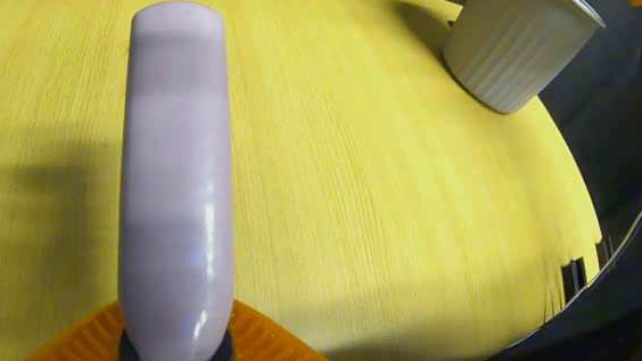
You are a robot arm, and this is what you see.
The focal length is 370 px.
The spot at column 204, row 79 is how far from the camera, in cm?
It's 11.3 centimeters away.
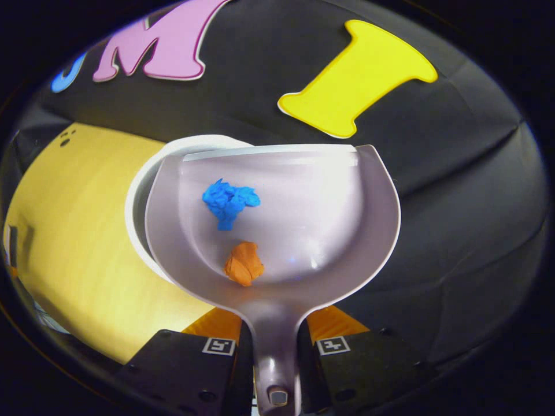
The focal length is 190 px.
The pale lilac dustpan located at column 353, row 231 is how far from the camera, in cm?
It's 14.0 centimeters away.
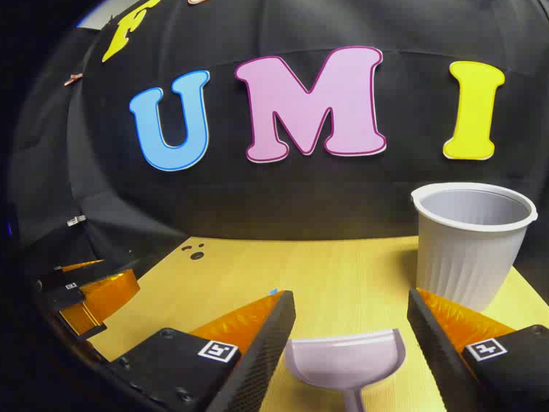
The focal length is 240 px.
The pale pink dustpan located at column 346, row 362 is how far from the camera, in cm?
It's 29.6 centimeters away.
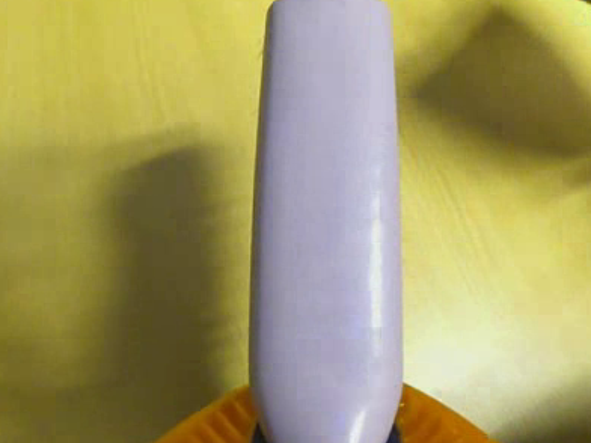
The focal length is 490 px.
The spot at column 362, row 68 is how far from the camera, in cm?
It's 12.0 centimeters away.
